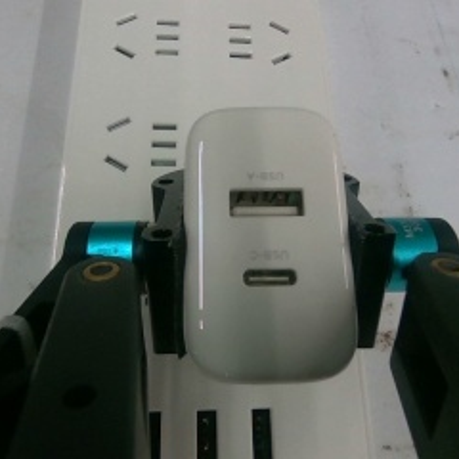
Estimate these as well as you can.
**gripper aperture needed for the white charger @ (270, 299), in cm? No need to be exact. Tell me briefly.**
A grasp on the white charger @ (270, 299) requires a jaw opening of about 3 cm.

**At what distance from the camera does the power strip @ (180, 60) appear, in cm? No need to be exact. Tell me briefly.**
From the lens, the power strip @ (180, 60) is about 14 cm away.

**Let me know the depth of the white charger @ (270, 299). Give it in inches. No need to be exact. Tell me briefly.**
From the viewpoint of this photo, the white charger @ (270, 299) is 3 in away.

